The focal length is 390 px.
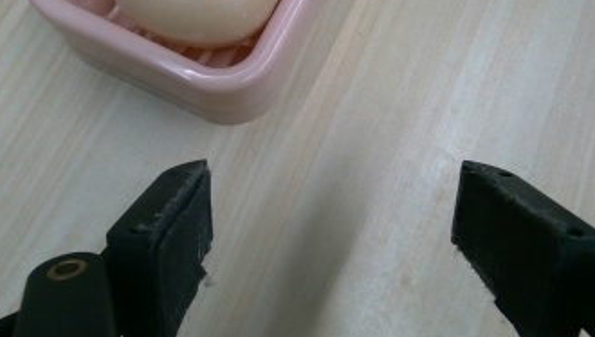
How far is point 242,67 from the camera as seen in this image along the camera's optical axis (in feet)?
0.392

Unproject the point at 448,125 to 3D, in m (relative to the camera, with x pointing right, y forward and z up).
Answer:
(0.061, 0.157, 0.017)

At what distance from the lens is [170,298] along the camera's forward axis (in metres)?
0.071

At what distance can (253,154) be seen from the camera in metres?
0.148

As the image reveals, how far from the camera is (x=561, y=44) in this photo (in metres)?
0.167

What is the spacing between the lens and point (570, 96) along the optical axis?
6.43 inches

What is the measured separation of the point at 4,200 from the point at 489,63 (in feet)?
0.636

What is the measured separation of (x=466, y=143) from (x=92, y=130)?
5.67 inches

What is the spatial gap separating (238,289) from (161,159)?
55 millimetres

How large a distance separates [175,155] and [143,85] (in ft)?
0.092

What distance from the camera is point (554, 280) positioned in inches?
2.64

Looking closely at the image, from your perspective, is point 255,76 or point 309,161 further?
point 309,161

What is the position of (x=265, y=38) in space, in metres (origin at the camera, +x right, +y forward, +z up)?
(-0.010, 0.123, 0.041)

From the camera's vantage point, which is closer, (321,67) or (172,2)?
(172,2)

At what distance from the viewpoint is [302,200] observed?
5.80 inches

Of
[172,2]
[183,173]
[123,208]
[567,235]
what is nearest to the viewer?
[567,235]

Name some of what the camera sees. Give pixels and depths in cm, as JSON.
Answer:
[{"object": "dish", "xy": [215, 81], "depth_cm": 11.8}]

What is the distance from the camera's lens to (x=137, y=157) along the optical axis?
0.144m
